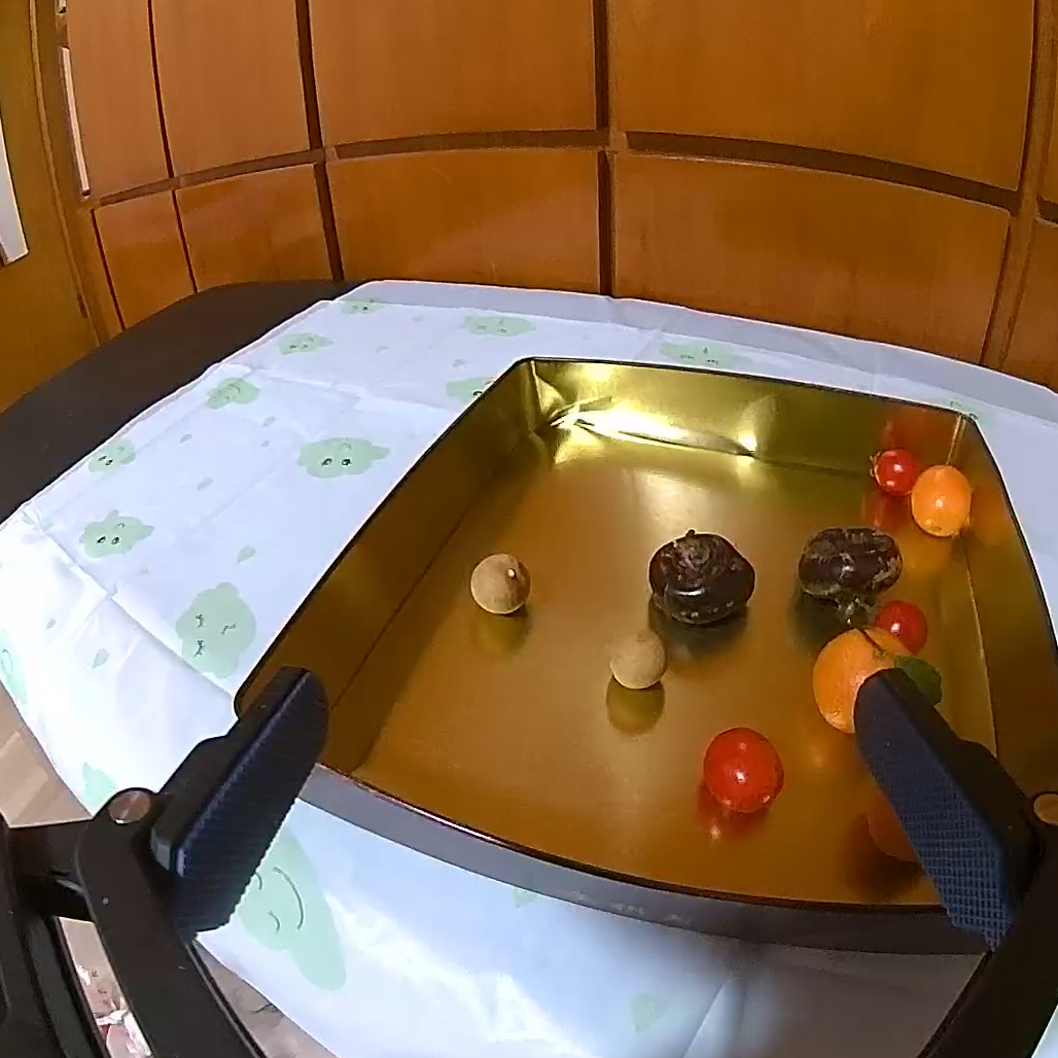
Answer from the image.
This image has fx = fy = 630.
Operator: To pick up the dark wrinkled fruit at [700, 582], how wide is it across? Round it.
Robot: Measured across, the dark wrinkled fruit at [700, 582] comes to 4 centimeters.
Operator: Work out how far the small orange fruit at [849, 656] is from the camera's viewpoint. Round it.
Robot: The small orange fruit at [849, 656] sits 21 centimeters from the camera.
Operator: Determine whether the pale round fruit at [500, 582] or the gold tin tray is closer to the camera.
Robot: Weighing the pale round fruit at [500, 582] against the gold tin tray for camera distance, the nearer is the gold tin tray.
